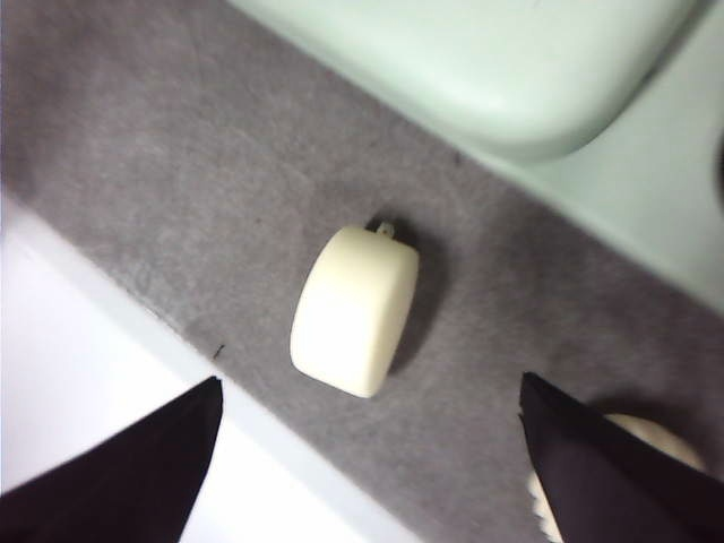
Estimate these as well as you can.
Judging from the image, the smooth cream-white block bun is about 7 centimeters long.
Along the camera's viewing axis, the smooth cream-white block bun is 18 centimeters out.
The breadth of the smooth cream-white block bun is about 4 centimeters.
